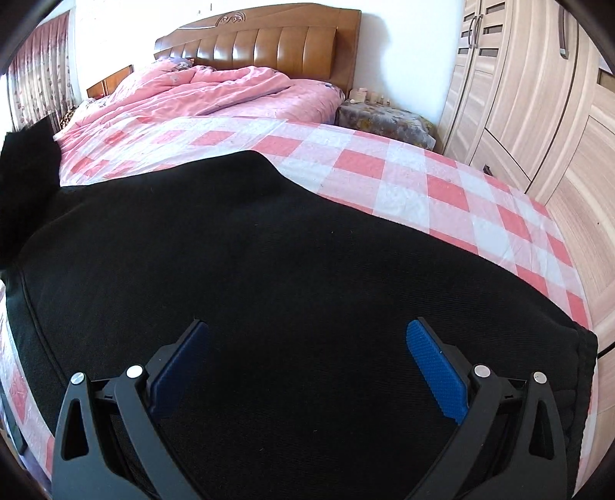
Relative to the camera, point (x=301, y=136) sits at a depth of 12.3in.
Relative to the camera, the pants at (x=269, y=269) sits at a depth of 6.3in.
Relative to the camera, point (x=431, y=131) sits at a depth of 46.9in.
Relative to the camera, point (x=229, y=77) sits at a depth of 39.6in.
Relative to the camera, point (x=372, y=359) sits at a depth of 4.8in.
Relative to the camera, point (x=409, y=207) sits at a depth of 8.7in.
